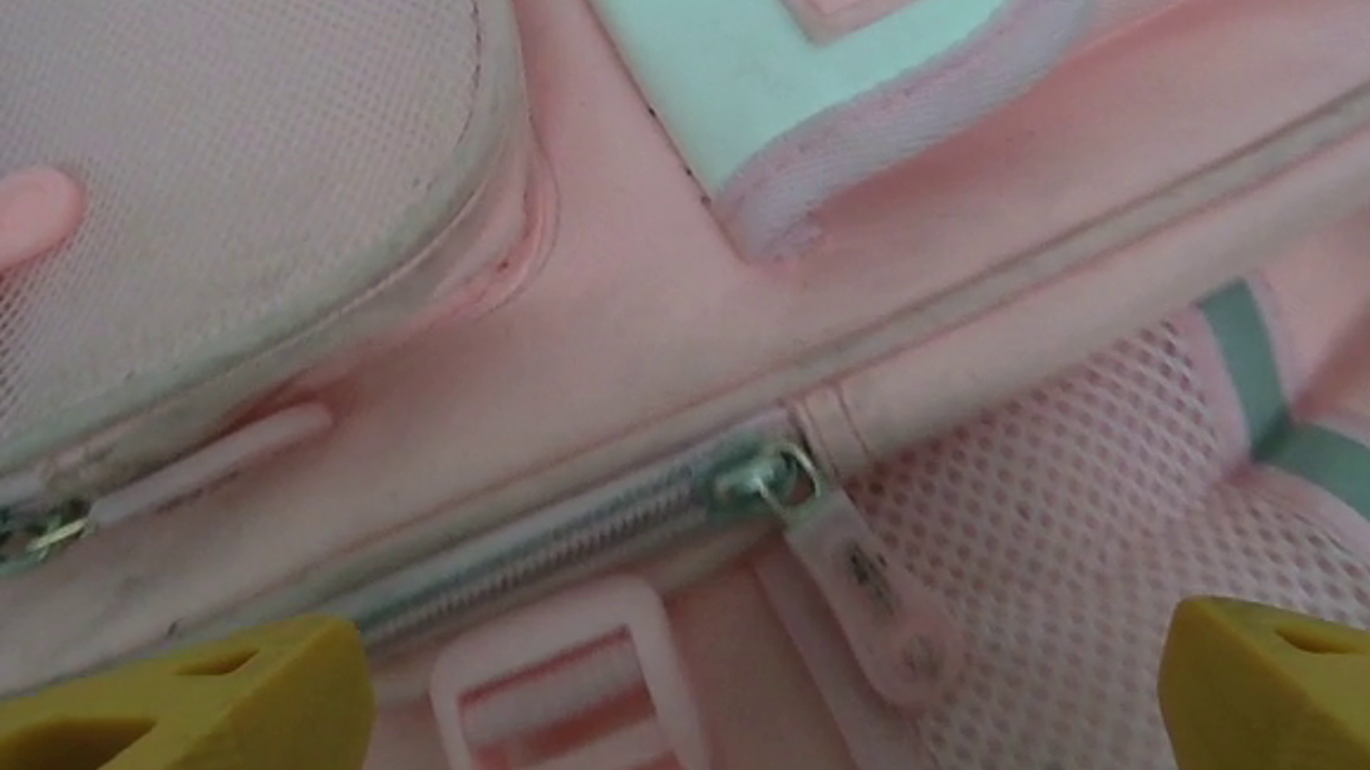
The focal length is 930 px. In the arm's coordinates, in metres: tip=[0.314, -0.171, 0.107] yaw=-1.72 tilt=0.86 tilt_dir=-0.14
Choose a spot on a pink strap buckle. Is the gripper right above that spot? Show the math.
Pink strap buckle: at (574, 726)
Where the gripper would land: (759, 665)
Gap right in the picture ≈ -0.025 m
Gap up in the picture ≈ -0.008 m
Picture right, in the arm's axes = (cos(yaw), sin(yaw)) = (cos(-1.72), sin(-1.72)) = (-0.149, -0.989)
Picture up, in the arm's axes = (-sin(yaw), cos(yaw)) = (0.989, -0.149)
Move = gap right · picture right + gap up · picture up = -0.025 · (-0.149, -0.989) + (-0.008) · (0.989, -0.149) = (-0.004, 0.026) m
New position = tip + move = (0.314, -0.171) + (-0.004, 0.026) = (0.310, -0.145) m
Distance to move = √((-0.004)² + 0.026²) = 0.026 m
Lined up (within 0.02 m)? 0.026 ≥ 0.02, so no
